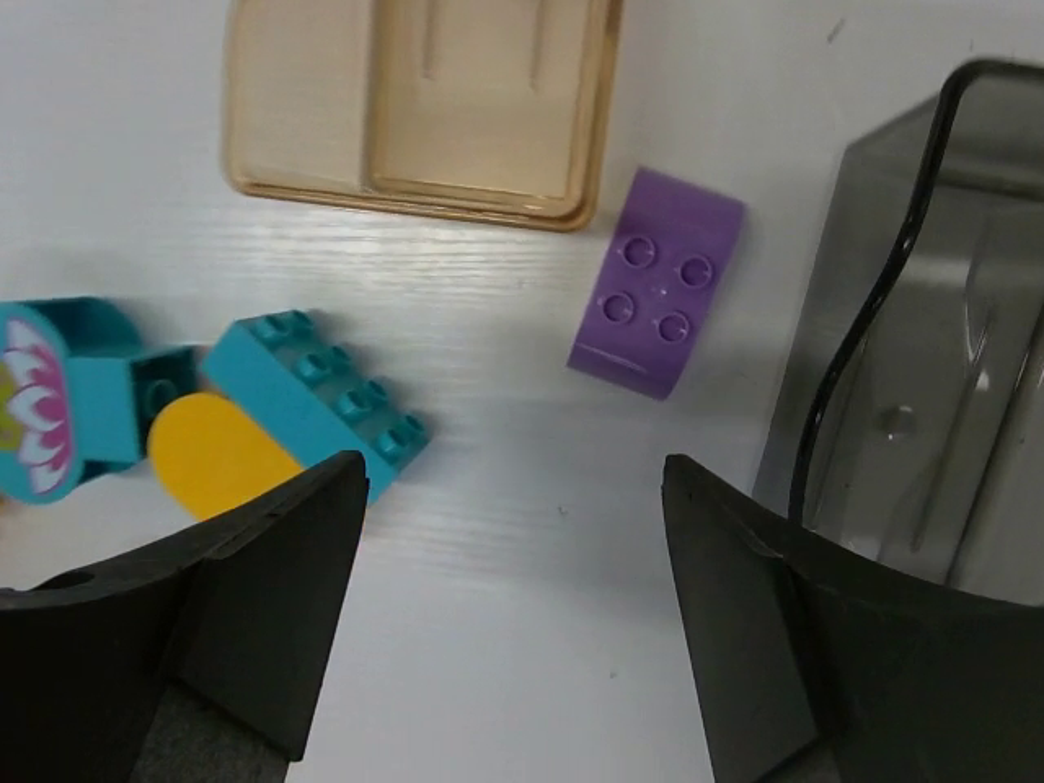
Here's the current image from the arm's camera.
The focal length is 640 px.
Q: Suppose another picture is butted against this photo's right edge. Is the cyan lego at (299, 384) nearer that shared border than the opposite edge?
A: no
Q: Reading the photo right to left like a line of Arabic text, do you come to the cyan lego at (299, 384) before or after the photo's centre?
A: after
